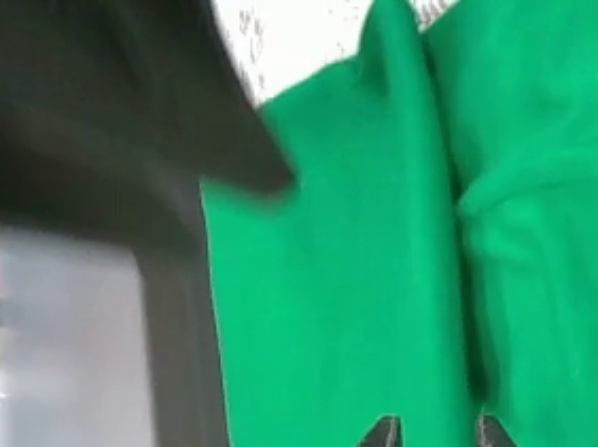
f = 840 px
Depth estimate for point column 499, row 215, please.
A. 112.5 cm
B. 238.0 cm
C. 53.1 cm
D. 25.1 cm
D
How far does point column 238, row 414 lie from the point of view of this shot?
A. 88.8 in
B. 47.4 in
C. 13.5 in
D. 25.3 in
C
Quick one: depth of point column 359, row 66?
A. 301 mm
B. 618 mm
A
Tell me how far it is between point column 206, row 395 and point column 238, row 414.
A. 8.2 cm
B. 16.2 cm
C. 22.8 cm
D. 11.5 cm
D
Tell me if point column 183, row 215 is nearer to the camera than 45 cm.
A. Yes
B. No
A
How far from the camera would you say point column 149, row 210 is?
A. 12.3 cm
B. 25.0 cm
B
